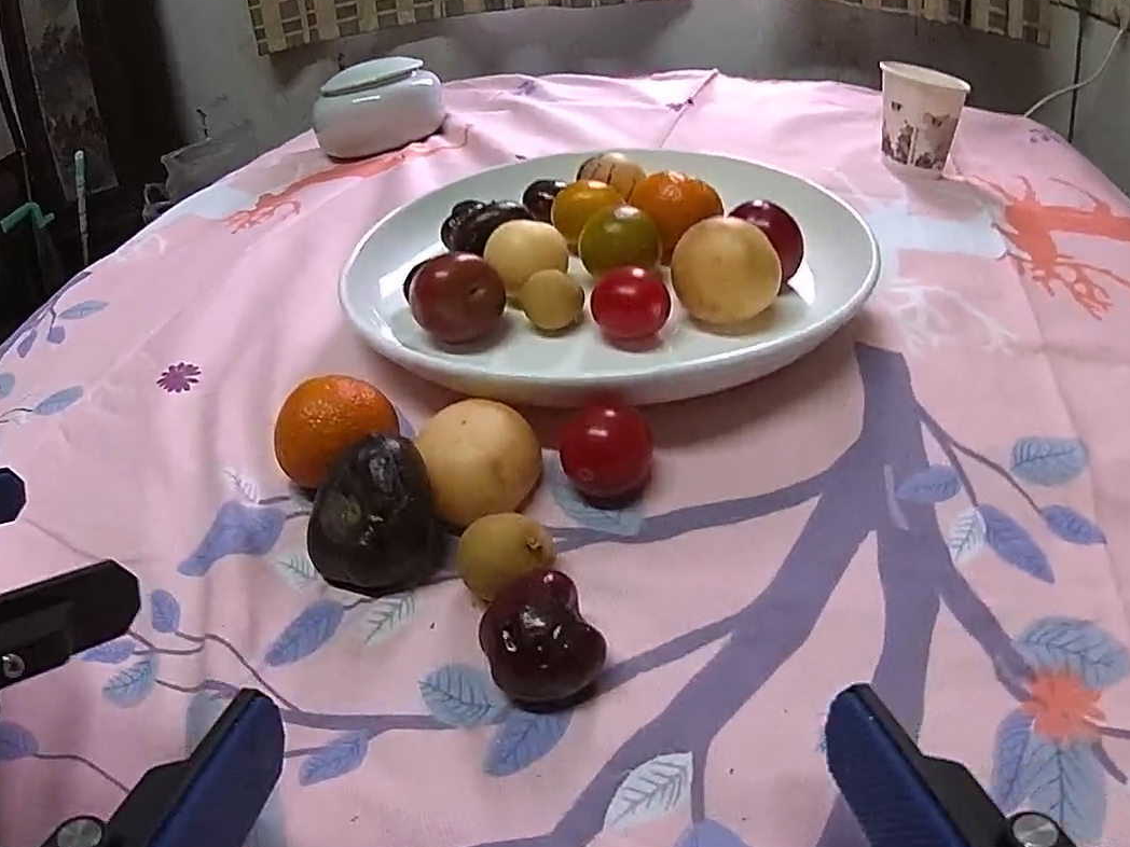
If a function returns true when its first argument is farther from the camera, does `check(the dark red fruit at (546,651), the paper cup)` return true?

no

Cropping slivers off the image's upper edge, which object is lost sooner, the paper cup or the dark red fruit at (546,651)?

the paper cup

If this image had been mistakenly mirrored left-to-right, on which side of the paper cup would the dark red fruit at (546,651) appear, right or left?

right

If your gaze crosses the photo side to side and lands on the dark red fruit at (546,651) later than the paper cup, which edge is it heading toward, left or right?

left

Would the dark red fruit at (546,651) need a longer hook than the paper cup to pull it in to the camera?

no

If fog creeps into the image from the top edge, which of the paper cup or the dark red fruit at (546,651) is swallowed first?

the paper cup

